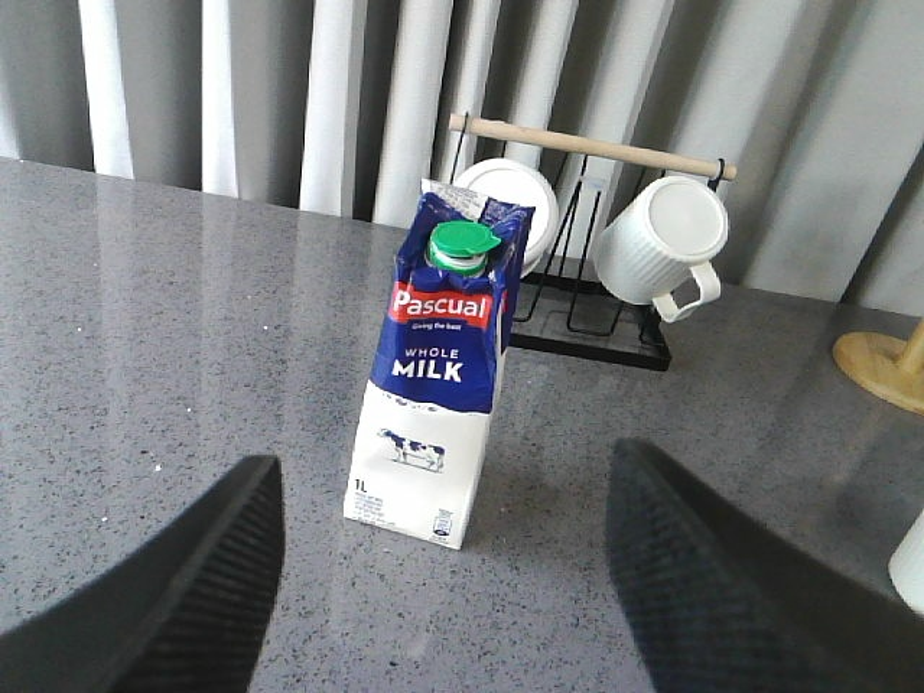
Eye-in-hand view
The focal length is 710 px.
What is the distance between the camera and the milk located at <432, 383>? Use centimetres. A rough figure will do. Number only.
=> 36
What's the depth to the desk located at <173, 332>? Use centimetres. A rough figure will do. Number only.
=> 56
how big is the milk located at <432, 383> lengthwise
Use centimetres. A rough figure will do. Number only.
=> 21
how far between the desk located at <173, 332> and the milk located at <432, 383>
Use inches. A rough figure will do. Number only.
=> 11
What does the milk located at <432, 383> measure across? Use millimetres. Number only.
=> 64
